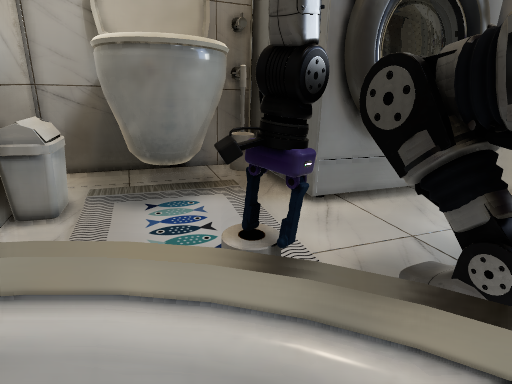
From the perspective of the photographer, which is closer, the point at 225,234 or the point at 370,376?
the point at 370,376

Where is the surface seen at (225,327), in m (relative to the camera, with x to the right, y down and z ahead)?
(-0.019, 0.085, 0.201)

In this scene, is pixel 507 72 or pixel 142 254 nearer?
pixel 142 254

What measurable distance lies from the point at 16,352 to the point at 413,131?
470 mm

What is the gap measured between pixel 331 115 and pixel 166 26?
643 mm

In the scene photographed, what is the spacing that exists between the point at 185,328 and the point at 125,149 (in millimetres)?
1107

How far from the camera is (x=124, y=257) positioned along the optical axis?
22.0 centimetres

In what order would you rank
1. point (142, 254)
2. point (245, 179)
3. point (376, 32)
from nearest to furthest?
point (142, 254) < point (376, 32) < point (245, 179)

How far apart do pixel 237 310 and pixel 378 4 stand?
831mm

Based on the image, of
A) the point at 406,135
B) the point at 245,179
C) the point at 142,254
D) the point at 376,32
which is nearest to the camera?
the point at 142,254

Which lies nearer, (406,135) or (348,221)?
(406,135)

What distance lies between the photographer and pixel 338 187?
3.128 ft

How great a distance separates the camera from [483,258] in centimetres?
38.4

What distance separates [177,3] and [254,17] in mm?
297

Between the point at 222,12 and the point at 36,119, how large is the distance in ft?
2.423

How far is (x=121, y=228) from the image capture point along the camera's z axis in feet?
2.351

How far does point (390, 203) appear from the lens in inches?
36.99

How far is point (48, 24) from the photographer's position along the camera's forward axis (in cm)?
99.8

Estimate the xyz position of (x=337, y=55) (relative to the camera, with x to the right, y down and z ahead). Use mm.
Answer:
(208, -348, 818)

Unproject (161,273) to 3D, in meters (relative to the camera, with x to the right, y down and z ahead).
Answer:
(-0.065, 0.056, 0.220)

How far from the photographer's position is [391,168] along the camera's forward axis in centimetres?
100.5

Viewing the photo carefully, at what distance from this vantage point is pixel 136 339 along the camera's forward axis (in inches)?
7.80

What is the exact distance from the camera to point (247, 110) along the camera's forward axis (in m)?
1.310
